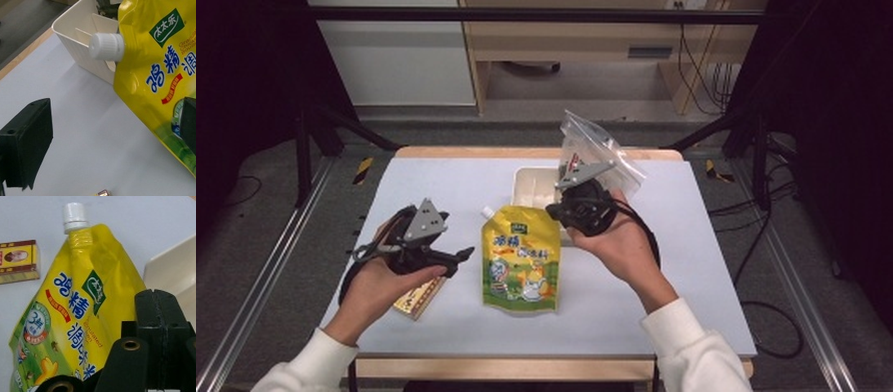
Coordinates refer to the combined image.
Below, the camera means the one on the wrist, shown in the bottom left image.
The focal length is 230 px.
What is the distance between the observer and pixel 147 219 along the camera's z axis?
0.404 m

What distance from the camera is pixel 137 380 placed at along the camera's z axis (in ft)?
0.180

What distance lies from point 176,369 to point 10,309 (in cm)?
28.8

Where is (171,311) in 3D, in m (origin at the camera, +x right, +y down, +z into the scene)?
(0.030, 0.007, 0.090)

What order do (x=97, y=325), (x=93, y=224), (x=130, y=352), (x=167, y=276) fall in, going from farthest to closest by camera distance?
(x=93, y=224) → (x=167, y=276) → (x=97, y=325) → (x=130, y=352)

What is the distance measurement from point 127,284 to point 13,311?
8.81 inches

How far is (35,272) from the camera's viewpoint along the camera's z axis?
33.7 centimetres

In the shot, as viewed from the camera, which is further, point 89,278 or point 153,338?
point 89,278

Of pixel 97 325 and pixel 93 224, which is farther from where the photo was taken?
pixel 93 224

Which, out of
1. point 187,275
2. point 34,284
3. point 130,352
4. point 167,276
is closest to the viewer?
point 130,352

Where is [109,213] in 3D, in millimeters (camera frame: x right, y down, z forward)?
(22, -149, 419)

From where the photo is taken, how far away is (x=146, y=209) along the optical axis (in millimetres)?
419

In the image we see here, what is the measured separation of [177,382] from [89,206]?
410 mm

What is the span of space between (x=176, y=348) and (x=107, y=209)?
1.283 ft

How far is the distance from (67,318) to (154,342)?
0.125 m

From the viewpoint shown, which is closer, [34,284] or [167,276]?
[167,276]

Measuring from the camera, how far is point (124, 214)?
1.364 feet

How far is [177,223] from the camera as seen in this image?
15.52 inches

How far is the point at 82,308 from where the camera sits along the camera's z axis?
18.2cm

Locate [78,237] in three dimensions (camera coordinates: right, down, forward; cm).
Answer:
(-1.4, -4.3, 17.7)

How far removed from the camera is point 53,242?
388mm

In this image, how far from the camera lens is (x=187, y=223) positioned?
393 millimetres
